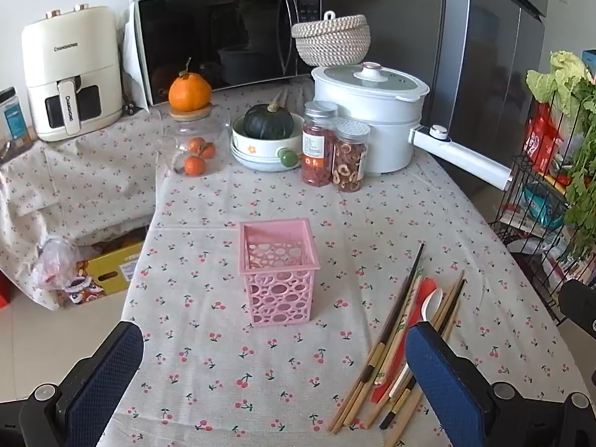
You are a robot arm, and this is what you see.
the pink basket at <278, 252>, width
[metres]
0.070
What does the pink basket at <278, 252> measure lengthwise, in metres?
0.121
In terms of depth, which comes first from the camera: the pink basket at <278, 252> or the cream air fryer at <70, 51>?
pink basket
